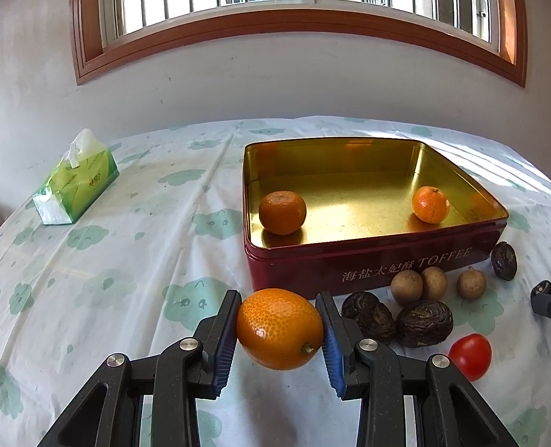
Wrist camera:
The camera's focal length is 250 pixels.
**Question:** If I'm looking through this camera, how far away is the tin at (373, 258)?
**Answer:** 149 mm

**Question:** Distance of the orange fruit at (279, 329) from the lens?
**Answer:** 89 mm

**Question:** Would you say the spot at (256, 242) lies more than 400 mm from where the camera is? Write 1 for yes and 0 for no.
**Answer:** 0

**Question:** Determine the distance from the orange fruit at (279, 329) to the tin at (373, 258).
**Answer:** 87 mm

